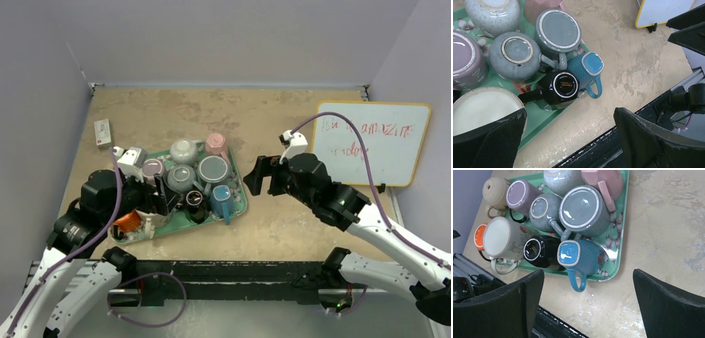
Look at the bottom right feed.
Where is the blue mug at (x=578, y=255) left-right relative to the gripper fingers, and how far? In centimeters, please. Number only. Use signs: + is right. -1.9
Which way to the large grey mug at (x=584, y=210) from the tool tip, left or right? left
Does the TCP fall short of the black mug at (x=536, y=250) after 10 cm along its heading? yep
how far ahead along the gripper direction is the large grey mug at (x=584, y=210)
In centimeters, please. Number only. 18.9
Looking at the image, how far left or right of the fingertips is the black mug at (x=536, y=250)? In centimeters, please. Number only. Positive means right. -10.8
